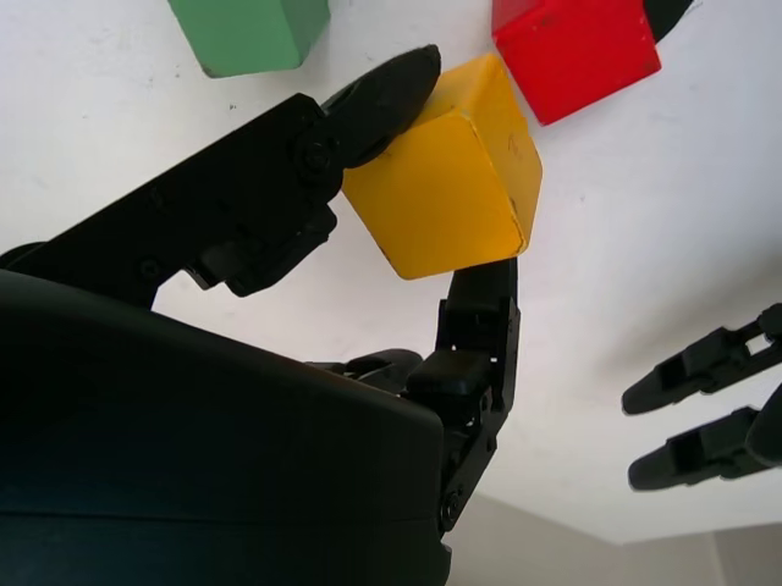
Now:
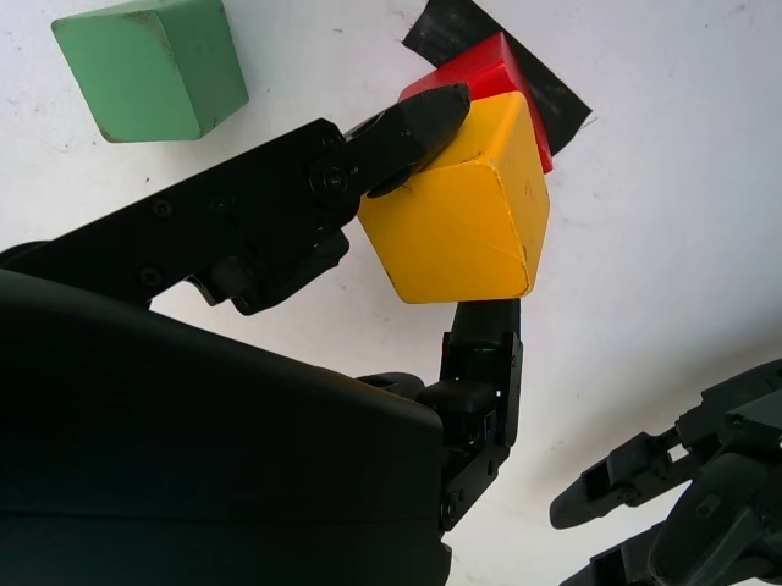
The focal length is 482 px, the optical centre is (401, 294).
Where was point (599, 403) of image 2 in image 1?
[676, 295]
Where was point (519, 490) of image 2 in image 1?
[589, 378]
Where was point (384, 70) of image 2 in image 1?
out of view
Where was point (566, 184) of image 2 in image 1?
[663, 77]
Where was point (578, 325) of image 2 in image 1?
[662, 221]
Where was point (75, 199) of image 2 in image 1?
[163, 133]
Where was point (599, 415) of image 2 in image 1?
[675, 306]
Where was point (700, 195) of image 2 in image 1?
out of view
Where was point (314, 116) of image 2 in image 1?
[398, 26]
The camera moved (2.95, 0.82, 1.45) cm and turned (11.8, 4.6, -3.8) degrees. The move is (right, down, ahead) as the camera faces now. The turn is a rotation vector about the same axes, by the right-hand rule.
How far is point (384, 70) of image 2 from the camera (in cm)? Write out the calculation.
Same point in image 1: out of view, so can't triangulate
Depth ~ 22.2 cm
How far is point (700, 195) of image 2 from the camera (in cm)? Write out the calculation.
Same point in image 1: out of view, so can't triangulate
Depth ~ 23.5 cm
